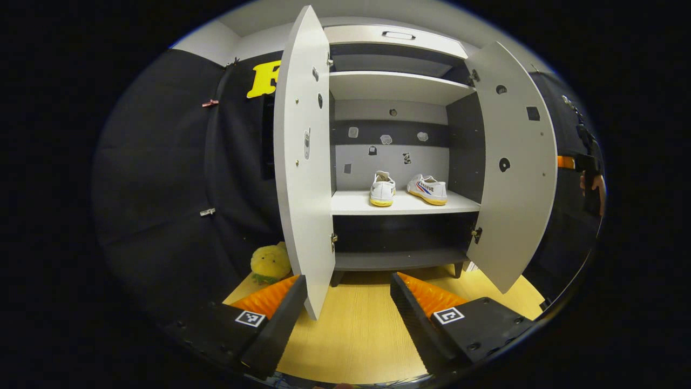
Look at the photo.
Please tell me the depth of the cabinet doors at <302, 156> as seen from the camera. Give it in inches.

9 in

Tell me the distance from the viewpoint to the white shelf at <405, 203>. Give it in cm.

50 cm

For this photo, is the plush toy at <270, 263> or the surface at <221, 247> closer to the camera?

The plush toy at <270, 263>

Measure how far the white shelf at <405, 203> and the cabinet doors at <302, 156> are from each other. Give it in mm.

364 mm

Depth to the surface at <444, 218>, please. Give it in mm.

692 mm

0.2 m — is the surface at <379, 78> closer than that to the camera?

No

